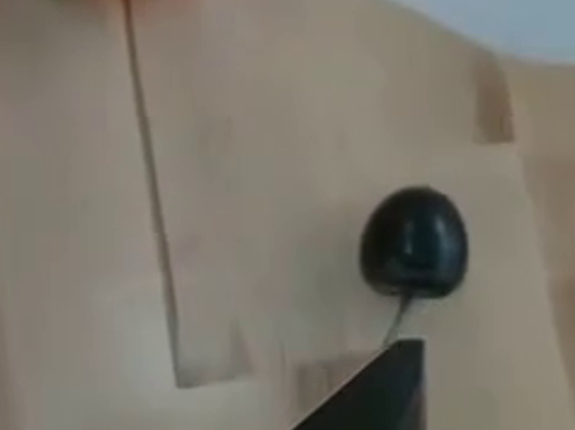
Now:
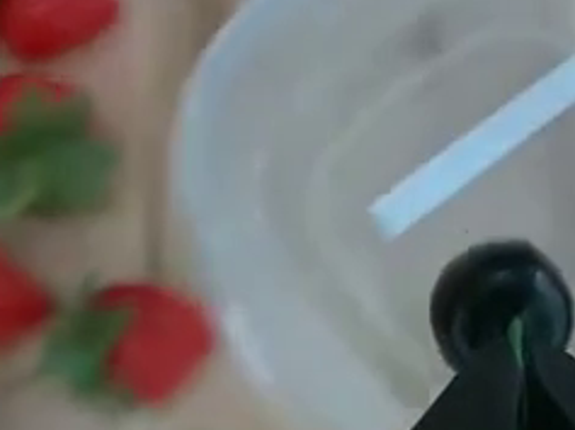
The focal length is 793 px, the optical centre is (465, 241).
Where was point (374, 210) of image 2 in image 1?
out of view
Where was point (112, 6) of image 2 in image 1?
out of view
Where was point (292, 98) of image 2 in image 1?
out of view
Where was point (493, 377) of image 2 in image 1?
on the gripper
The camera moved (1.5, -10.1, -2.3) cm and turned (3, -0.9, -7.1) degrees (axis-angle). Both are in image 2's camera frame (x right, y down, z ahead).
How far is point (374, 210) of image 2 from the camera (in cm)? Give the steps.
Same point in image 1: out of view, so can't triangulate
Depth by eye ≈ 23.0 cm
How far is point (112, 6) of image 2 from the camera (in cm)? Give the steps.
Same point in image 1: out of view, so can't triangulate
Depth by eye ≈ 22.3 cm
